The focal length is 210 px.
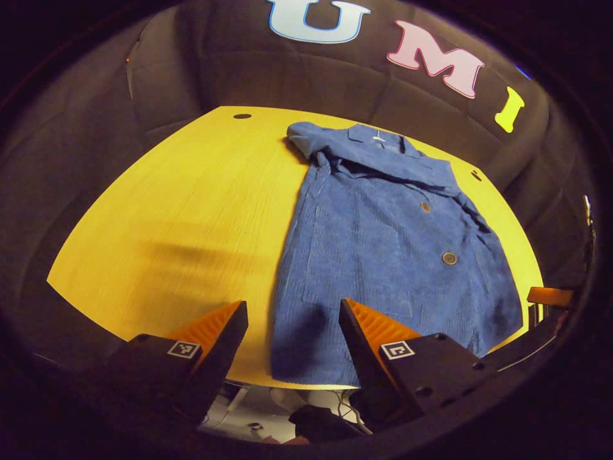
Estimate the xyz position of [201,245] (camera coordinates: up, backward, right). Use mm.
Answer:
(-18, -194, -110)

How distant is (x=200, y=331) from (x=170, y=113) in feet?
2.796

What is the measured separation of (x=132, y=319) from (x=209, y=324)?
4.50 inches

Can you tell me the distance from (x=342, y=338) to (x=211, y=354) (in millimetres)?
111

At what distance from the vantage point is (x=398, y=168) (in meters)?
0.337

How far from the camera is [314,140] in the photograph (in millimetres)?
304

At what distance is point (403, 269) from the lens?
0.688 ft

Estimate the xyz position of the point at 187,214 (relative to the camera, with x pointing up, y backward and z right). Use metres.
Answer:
(0.022, -0.219, -0.145)

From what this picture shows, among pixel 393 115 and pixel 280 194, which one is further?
pixel 393 115

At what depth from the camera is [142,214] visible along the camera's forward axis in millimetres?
206

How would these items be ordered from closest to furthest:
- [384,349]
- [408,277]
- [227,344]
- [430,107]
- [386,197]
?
[384,349] < [227,344] < [408,277] < [386,197] < [430,107]

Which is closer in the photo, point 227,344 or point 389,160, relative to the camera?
point 227,344

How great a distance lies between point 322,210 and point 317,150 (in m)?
0.126

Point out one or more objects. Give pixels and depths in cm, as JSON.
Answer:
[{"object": "blue shirt", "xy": [388, 256], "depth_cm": 22.1}, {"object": "yellow table", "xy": [171, 211], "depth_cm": 21.9}]

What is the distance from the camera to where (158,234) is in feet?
0.630

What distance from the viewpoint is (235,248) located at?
20.0 centimetres

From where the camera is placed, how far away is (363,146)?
1.375ft

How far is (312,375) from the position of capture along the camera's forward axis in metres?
0.120
